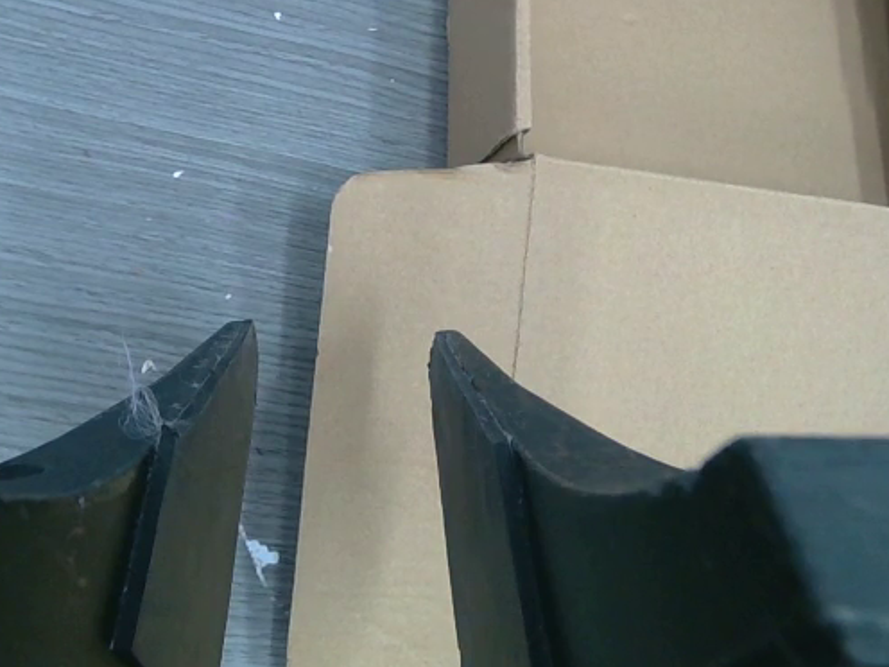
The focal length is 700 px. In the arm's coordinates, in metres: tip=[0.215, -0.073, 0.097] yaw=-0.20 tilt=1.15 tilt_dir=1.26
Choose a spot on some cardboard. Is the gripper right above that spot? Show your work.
Cardboard: pixel (687, 314)
Spot straight below the gripper: (275, 371)
Error right in the picture ≈ 0.112 m
Error up in the picture ≈ 0.015 m
Picture right, in the arm's axes = (cos(yaw), sin(yaw)) = (cos(-0.20), sin(-0.20)) = (0.980, -0.199)
Picture up, in the arm's axes = (-sin(yaw), cos(yaw)) = (0.199, 0.980)
Move = error right · picture right + error up · picture up = 0.112 · (0.980, -0.199) + 0.015 · (0.199, 0.980) = (0.113, -0.008) m
New position = tip + move = (0.215, -0.073) + (0.113, -0.008) = (0.328, -0.081) m
Distance to move = √(0.113² + (-0.008)²) = 0.113 m
Lined up (within 0.02 m)? 0.113 ≥ 0.02, so no
